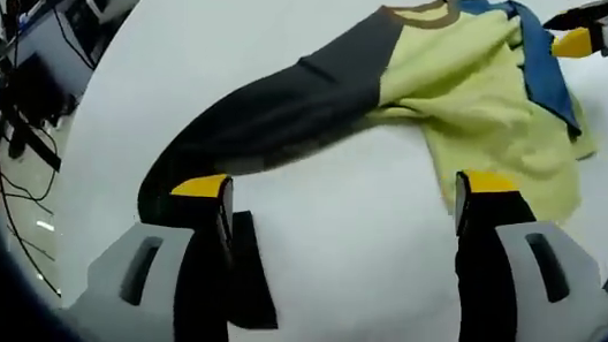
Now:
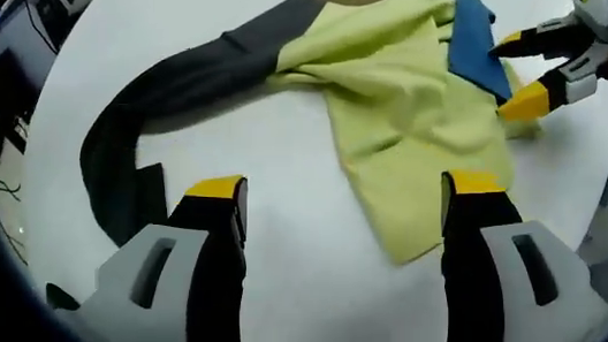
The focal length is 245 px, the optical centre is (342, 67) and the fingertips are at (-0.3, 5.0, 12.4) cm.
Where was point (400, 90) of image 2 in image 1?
[499, 124]
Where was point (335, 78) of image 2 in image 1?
[436, 113]
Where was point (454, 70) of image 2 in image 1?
[533, 99]
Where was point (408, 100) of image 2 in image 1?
[505, 133]
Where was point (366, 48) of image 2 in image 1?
[456, 78]
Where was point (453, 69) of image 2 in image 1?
[532, 98]
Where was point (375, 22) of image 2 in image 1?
[460, 49]
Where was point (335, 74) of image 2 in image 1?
[436, 108]
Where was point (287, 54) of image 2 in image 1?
[388, 87]
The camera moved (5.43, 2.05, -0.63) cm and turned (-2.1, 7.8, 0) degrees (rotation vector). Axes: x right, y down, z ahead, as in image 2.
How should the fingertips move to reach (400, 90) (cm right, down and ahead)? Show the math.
Same point in image 1: (499, 124)
Lens distortion: too large to triangulate
Estimated depth ~ 17.8 cm
Right of the camera = (x - centre x) * depth / focal length = (400 - 342) * 17.8 / 245 = 4.2 cm
Down from the camera = (y - centre y) * depth / focal length = (90 - 67) * 17.8 / 245 = 1.7 cm
Offset = (right, down, depth) - fingertips = (4.2, 1.7, 17.8) - (-0.3, 5.0, 12.4) = (4.5, -3.3, 5.4) cm
Is that point where the fingertips would close? no
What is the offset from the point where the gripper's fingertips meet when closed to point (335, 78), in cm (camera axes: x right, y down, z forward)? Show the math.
Same point in image 1: (436, 113)
Lens distortion: too large to triangulate
Estimated depth ~ 19.3 cm
Right of the camera = (x - centre x) * depth / focal length = (335 - 342) * 19.3 / 245 = -0.6 cm
Down from the camera = (y - centre y) * depth / focal length = (78 - 67) * 19.3 / 245 = 0.9 cm
Offset = (right, down, depth) - fingertips = (-0.6, 0.9, 19.3) - (-0.3, 5.0, 12.4) = (-0.3, -4.1, 6.9) cm
Is that point where the fingertips would close? no
